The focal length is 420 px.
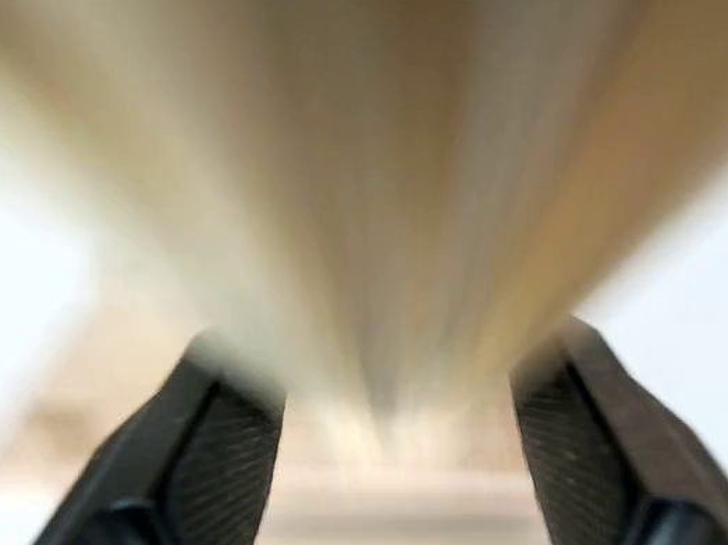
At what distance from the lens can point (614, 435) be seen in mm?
55

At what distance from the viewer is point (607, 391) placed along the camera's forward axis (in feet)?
0.198

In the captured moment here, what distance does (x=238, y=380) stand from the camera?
2.66 inches

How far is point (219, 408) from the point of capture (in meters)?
0.064

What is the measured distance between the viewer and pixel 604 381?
6.2cm

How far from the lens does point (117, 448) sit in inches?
2.33
